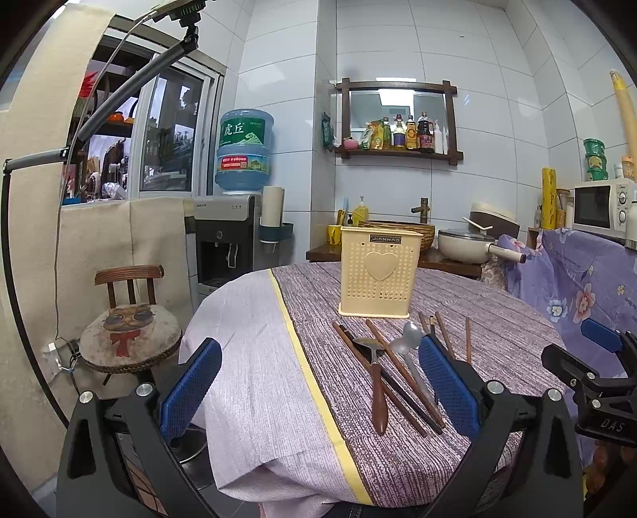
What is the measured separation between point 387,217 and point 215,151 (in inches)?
41.15

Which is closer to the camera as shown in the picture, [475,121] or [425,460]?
[425,460]

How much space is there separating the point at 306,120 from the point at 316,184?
0.333 m

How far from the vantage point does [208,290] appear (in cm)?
106.1

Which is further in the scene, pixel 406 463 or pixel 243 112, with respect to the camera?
pixel 243 112

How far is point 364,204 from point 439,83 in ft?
3.268

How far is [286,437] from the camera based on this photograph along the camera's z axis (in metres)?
0.173

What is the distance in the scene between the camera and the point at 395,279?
1.350ft

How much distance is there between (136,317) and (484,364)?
81.5 centimetres

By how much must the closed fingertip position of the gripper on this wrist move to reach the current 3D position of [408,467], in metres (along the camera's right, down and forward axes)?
(0.071, 0.124, 0.005)

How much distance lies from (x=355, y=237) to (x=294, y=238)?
2.679ft

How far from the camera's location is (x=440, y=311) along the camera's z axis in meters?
0.453

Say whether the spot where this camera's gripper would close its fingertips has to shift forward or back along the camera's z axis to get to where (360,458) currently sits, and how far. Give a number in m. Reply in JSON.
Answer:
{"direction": "forward", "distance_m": 0.021}

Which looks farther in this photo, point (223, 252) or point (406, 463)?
point (223, 252)

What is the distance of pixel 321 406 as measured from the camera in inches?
8.46

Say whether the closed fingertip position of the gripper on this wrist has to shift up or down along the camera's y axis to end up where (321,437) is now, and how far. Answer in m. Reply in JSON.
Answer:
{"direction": "down", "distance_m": 0.112}

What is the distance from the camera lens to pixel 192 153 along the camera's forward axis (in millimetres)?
1017

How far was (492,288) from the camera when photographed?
0.595 metres

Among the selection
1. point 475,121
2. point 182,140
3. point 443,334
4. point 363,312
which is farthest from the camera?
point 475,121

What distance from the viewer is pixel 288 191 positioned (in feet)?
3.765

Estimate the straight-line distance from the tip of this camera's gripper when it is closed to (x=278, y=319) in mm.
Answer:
293

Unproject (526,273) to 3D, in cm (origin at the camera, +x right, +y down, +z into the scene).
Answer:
(84.7, 2.3, 73.5)

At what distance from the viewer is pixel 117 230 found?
0.656 m

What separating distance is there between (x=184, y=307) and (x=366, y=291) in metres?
0.955

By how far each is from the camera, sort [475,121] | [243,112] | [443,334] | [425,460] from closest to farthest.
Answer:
[425,460]
[443,334]
[243,112]
[475,121]

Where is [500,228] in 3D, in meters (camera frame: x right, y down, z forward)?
(0.913, -0.195, 0.976)

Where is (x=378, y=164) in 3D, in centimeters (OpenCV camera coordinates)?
(35.7, -62.1, 135.7)
